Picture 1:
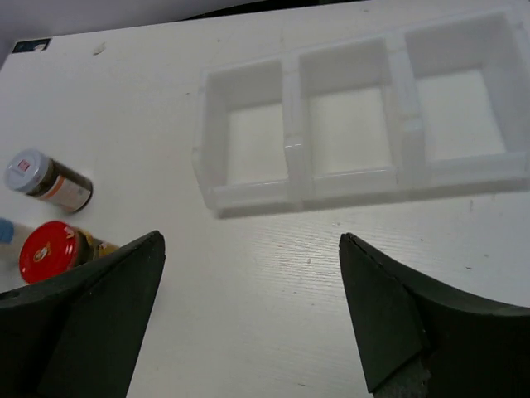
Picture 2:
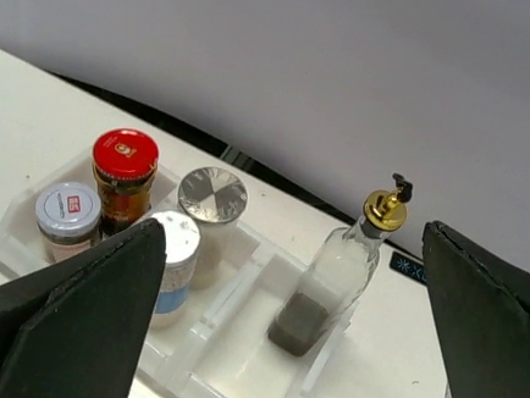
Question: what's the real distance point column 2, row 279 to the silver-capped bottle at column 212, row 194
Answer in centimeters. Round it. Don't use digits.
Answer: Twenty-six centimetres

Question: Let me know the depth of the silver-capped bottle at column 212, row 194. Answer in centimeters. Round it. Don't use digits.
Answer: Forty-nine centimetres

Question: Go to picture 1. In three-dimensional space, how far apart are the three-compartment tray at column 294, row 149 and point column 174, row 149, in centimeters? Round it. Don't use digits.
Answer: Twenty-two centimetres

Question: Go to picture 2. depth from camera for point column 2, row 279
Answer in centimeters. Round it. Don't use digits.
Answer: Fifty-five centimetres

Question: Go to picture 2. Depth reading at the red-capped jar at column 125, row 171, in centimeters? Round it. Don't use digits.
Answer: Fifty centimetres

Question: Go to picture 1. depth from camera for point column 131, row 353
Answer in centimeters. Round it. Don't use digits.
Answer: Eleven centimetres

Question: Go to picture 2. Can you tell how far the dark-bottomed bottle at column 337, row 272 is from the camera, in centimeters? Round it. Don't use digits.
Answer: Forty-four centimetres

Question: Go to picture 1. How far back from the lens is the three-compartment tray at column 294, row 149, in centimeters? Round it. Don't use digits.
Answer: Thirty-six centimetres

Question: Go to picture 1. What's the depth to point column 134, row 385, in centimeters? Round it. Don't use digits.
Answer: Thirty-eight centimetres

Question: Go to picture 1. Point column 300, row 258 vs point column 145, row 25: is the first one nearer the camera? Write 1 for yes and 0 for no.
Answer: 1

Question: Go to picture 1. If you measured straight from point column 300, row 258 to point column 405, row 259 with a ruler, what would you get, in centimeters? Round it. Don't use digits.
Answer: Eleven centimetres

